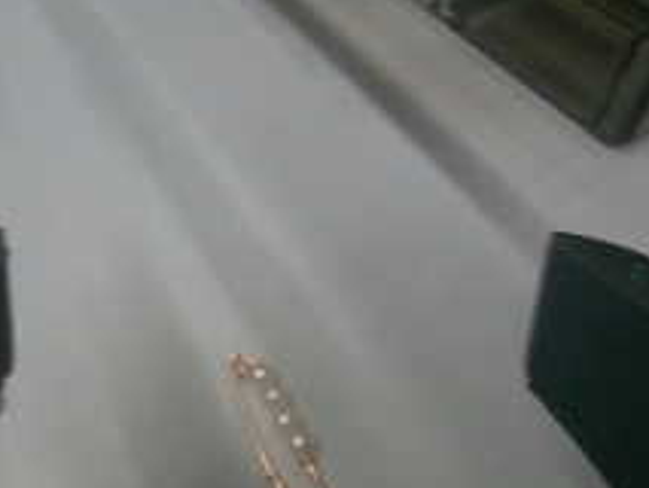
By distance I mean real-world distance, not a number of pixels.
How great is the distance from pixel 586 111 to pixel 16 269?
0.161 meters

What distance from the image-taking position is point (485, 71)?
0.703 feet

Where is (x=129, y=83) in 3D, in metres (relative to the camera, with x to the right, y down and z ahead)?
(-0.063, -0.052, 0.208)

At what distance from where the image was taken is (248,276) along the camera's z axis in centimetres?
16.8

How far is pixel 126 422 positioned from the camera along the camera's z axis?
5.65 inches

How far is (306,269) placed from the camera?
0.170 metres

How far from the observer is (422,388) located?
15.3 cm

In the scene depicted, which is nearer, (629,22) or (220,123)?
(629,22)

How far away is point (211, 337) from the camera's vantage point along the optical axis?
157mm

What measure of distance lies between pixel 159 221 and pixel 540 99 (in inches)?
4.63

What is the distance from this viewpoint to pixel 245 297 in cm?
16.4

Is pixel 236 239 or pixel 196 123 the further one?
pixel 196 123

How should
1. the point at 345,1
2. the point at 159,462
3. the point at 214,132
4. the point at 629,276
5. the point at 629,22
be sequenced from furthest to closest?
the point at 345,1, the point at 214,132, the point at 629,22, the point at 159,462, the point at 629,276

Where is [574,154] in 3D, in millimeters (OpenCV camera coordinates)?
(67, -25, 196)

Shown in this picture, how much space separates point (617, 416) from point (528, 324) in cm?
7.8

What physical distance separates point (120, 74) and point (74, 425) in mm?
119

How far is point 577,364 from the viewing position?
0.303 feet

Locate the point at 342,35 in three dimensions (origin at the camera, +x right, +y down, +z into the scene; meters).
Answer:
(0.005, -0.070, 0.224)

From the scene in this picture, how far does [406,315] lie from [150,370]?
62 mm

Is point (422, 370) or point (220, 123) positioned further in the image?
point (220, 123)

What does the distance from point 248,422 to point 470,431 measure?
1.85 inches

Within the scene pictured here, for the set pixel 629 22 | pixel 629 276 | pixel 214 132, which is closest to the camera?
pixel 629 276

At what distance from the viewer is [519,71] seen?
0.210 m
